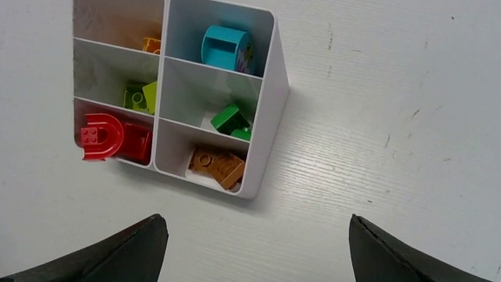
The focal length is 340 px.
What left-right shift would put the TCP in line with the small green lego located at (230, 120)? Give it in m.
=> Probably 0.038 metres to the left.
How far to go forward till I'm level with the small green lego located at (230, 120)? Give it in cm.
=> About 19.1 centimetres, forward only.
